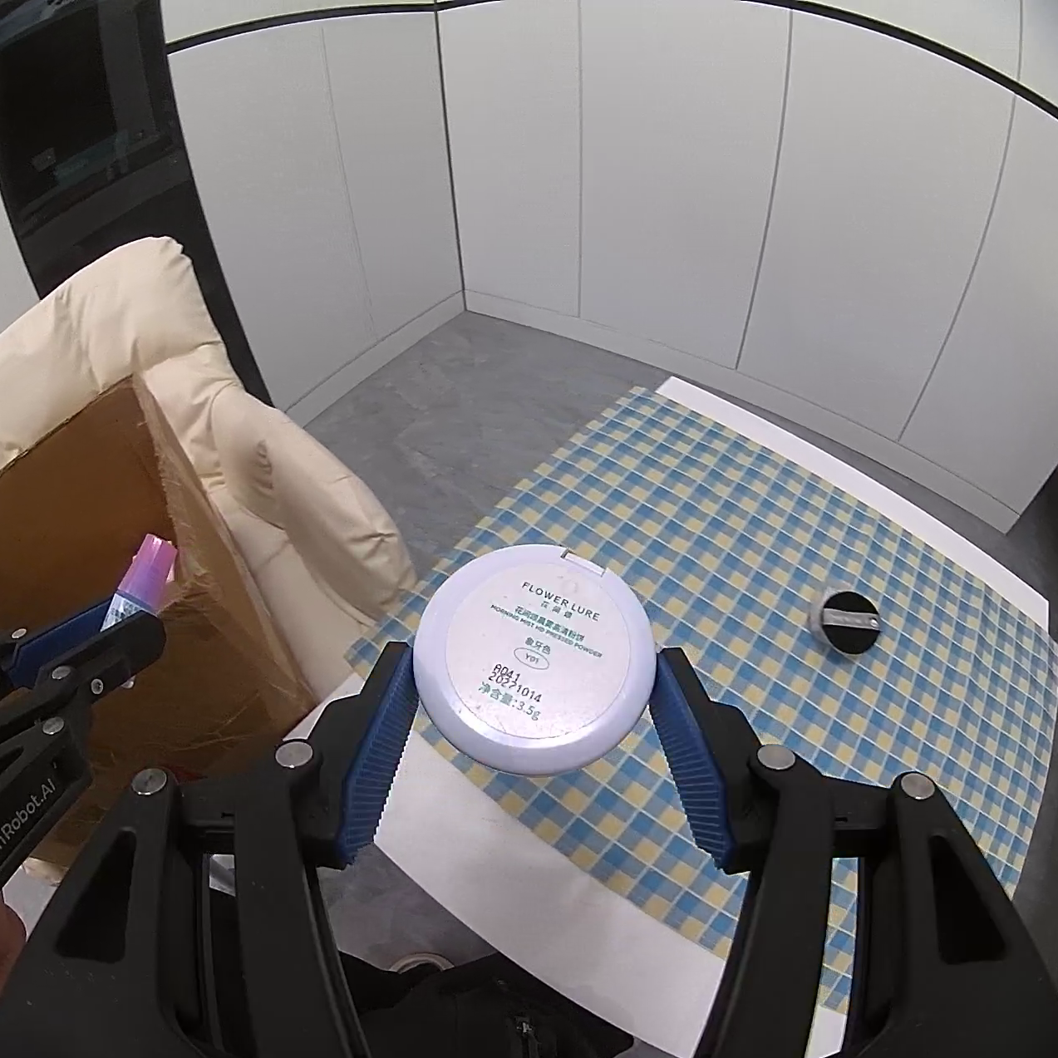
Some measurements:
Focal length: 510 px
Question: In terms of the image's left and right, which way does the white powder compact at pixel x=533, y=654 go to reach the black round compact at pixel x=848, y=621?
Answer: right

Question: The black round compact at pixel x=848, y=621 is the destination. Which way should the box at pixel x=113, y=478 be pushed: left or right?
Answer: right

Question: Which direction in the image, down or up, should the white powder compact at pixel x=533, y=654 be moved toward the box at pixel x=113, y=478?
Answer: up

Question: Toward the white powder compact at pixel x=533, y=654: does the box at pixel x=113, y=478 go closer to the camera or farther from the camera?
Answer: closer

